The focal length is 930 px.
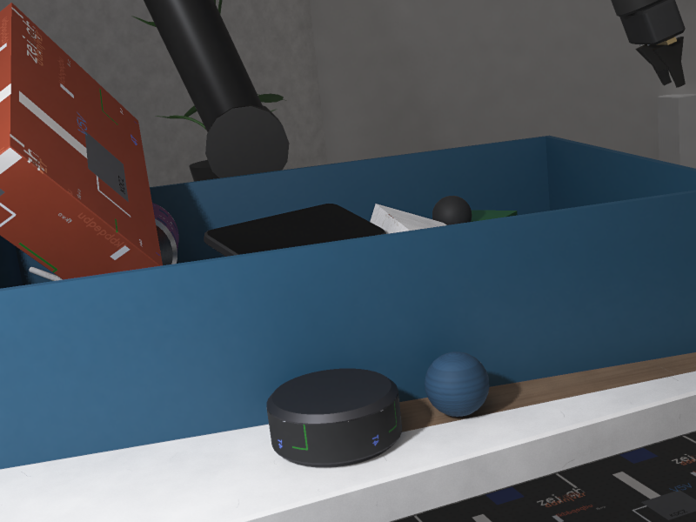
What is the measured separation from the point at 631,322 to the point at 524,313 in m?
0.082

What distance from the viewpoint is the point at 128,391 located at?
2.035 feet

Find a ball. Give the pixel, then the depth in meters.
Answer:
(451,210), 0.916 meters

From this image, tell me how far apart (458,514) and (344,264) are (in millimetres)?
1566

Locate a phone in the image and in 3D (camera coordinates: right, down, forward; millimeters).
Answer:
(291,230), at (-47, -25, 762)

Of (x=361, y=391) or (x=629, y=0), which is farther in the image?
(x=629, y=0)

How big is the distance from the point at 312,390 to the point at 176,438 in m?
0.107

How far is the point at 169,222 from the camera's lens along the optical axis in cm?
88.6

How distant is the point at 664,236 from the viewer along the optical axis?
662 millimetres

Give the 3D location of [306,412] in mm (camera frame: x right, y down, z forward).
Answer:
(-25, 92, 564)

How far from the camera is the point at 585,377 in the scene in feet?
2.176

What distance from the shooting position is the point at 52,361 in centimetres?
60.7

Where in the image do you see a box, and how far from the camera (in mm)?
[69, 162], 710 mm

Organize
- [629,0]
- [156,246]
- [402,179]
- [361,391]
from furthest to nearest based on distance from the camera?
1. [629,0]
2. [402,179]
3. [156,246]
4. [361,391]

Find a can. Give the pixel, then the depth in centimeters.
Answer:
(334, 418), 55.7 centimeters

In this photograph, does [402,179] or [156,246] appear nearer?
[156,246]

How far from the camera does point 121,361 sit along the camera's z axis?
615 millimetres

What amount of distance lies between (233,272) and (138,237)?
15.9 centimetres

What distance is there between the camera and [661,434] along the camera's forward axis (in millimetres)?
615

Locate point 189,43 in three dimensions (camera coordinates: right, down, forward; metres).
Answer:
(-0.176, -0.242, 1.033)

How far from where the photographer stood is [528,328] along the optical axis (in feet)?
2.165
